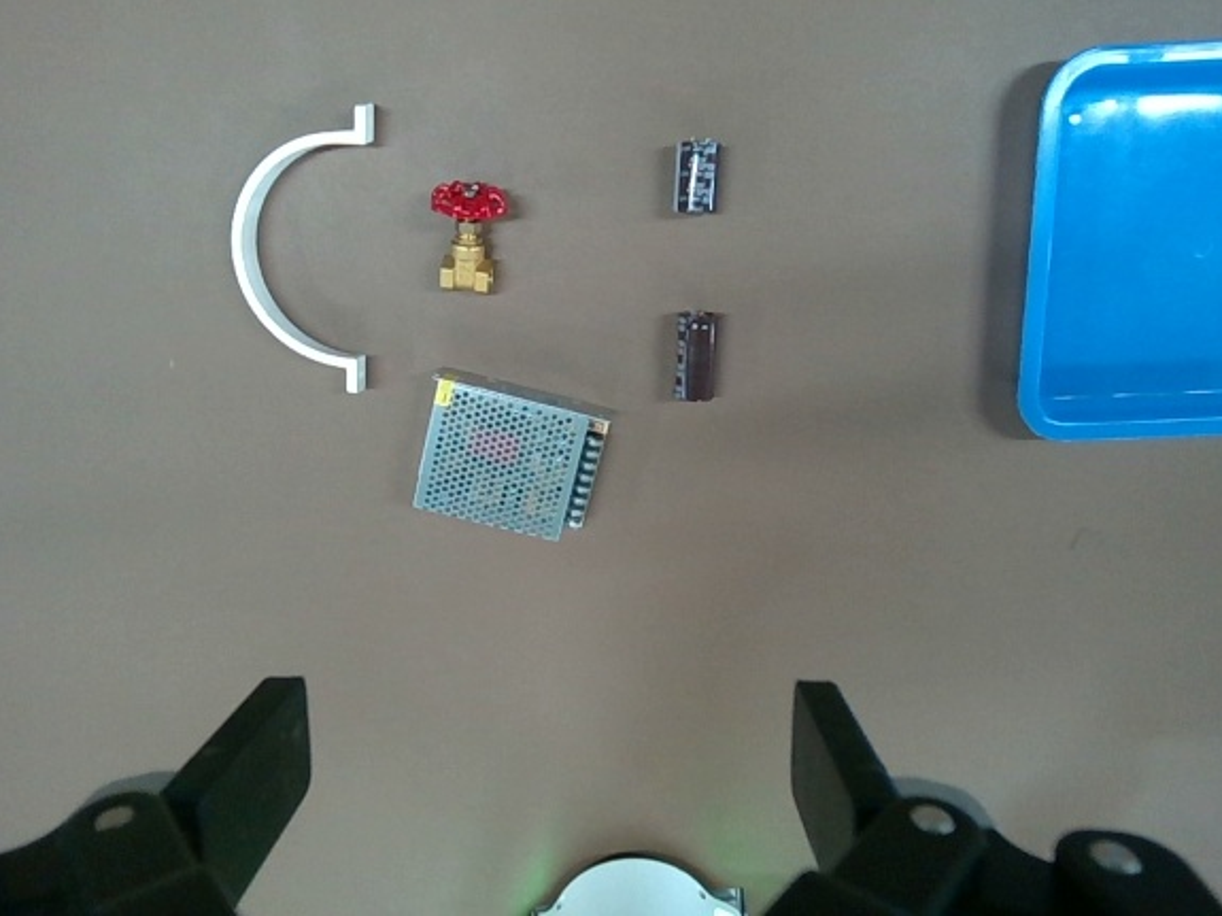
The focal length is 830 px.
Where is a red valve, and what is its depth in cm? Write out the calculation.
Location: (470, 202)
Edges: (432, 201), (506, 201)
Size in pixels = 506 - 432 = 74 px
Real size: about 4.9 cm
Distance from the camera = focal length * real size / size in pixels = 830 * 4.9 / 74 = 55.0 cm
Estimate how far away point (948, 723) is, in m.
0.68
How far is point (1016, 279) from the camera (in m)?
0.59
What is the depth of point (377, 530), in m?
0.64
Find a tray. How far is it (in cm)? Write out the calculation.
Location: (1150, 294)
Edges: (1146, 45), (1146, 436)
Size in pixels = 436 - 45 = 391 px
Real size: about 26.4 cm
Distance from the camera = focal length * real size / size in pixels = 830 * 26.4 / 391 = 56.0 cm
